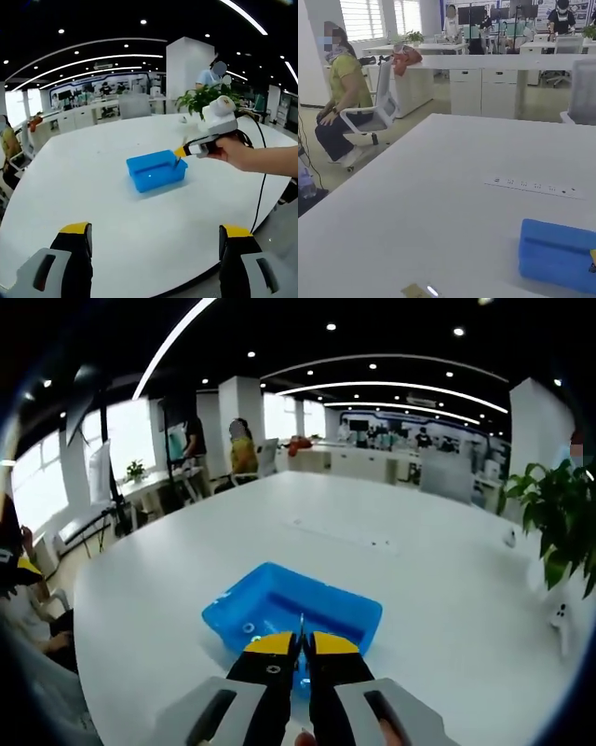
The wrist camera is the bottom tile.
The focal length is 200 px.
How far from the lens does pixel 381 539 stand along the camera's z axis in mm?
411

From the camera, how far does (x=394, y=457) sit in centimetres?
221.4

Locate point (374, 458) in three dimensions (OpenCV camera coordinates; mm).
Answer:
(935, -977, 2215)

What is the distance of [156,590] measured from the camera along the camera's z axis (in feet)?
0.924

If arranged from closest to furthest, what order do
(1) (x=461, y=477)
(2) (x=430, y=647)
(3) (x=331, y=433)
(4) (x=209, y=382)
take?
(2) (x=430, y=647) < (1) (x=461, y=477) < (4) (x=209, y=382) < (3) (x=331, y=433)

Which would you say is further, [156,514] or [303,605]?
[156,514]

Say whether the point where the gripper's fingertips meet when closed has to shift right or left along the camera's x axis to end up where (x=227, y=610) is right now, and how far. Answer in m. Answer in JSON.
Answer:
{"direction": "left", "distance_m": 0.094}

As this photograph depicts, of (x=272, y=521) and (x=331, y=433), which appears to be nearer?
(x=272, y=521)

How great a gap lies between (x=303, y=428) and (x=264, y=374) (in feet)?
7.684

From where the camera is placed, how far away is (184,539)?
44.4 cm

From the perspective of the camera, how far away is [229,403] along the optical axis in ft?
10.530

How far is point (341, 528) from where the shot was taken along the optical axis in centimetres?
46.4

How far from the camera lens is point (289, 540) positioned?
16.62 inches

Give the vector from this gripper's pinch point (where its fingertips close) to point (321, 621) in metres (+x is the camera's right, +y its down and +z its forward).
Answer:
(0.022, 0.046, 0.110)

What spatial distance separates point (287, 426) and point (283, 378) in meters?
1.627

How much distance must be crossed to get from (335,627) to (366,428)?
213.28 inches

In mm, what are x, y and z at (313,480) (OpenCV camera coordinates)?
(60, -257, 887)

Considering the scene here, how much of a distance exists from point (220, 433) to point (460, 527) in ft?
16.549

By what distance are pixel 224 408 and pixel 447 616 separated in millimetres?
4630

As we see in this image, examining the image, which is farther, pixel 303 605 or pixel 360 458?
pixel 360 458

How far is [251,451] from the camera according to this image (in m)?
1.884

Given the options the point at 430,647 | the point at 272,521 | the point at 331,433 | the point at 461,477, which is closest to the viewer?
the point at 430,647

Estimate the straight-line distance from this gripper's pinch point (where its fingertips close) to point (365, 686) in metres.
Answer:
0.079

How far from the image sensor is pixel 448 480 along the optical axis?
1.087 m

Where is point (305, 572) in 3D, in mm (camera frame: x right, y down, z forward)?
(8, 59, 332)

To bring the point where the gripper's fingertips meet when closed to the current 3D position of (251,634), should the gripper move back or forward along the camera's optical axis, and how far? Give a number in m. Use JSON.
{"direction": "forward", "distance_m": 0.096}

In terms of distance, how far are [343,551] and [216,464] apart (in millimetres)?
4843
